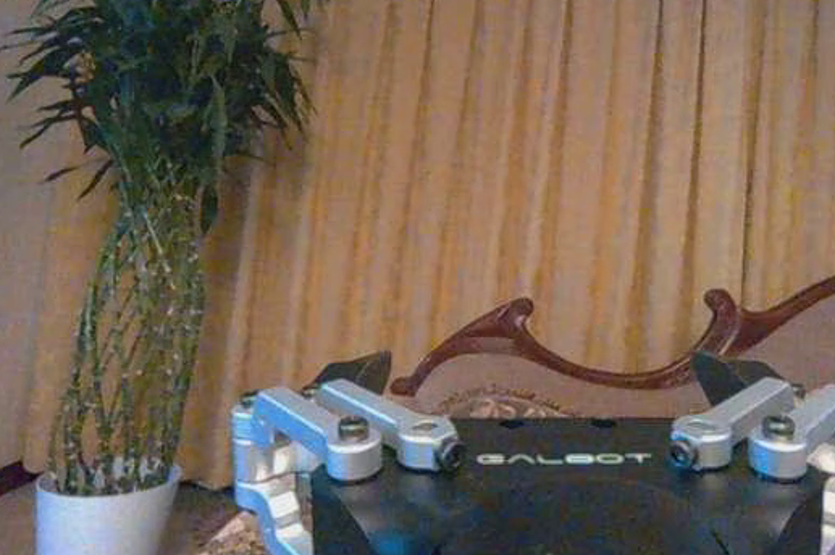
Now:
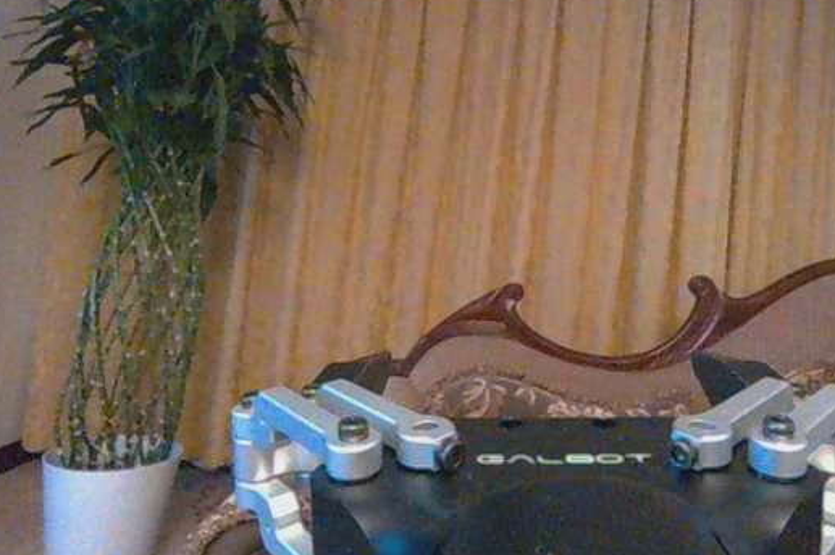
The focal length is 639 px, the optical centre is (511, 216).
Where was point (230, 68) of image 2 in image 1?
[230, 79]
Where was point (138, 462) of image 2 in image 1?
[135, 486]
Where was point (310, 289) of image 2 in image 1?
[315, 305]
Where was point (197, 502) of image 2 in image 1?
[198, 525]
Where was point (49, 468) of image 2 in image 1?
[42, 493]
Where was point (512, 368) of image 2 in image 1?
[522, 387]
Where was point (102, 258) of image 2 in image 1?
[99, 275]
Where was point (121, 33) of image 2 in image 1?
[119, 43]
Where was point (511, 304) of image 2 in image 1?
[520, 319]
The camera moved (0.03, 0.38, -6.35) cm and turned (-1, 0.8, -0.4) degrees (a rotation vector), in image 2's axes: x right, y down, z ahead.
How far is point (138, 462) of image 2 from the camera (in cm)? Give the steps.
Same point in image 1: (135, 486)
Lens distortion: small
With the camera's turn undone = (135, 486) rotated by (1, -0.8, 0.4) degrees = (124, 472)
Parallax in x = 124 - 138 = -14 px
Pixels from centre = 124 - 511 = -387 px
Depth = (focal length * move right - pixels from centre * move ahead) / parallax = (639 * 0.03 - (-387) * (-6.35)) / (-14) = (19.17 - 2457.45) / (-14) = -2438.28 / (-14) = 174.2 cm
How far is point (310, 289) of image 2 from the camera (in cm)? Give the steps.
Same point in image 1: (315, 305)
Lens distortion: small
With the camera's turn undone = (315, 305) rotated by (1, -0.8, 0.4) degrees = (305, 293)
Parallax in x = 305 - 310 = -5 px, too small to triangulate
Depth ≈ 241.6 cm
